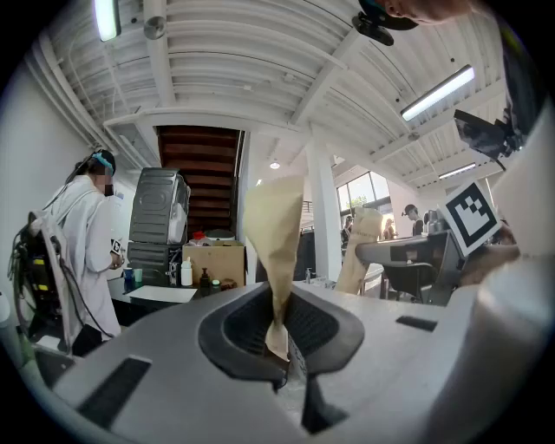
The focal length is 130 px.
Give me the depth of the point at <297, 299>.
8.1 centimeters.
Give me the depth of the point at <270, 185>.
9.5 centimeters.
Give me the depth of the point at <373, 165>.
229.2 centimeters.
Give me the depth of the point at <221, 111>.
118.6 centimeters.
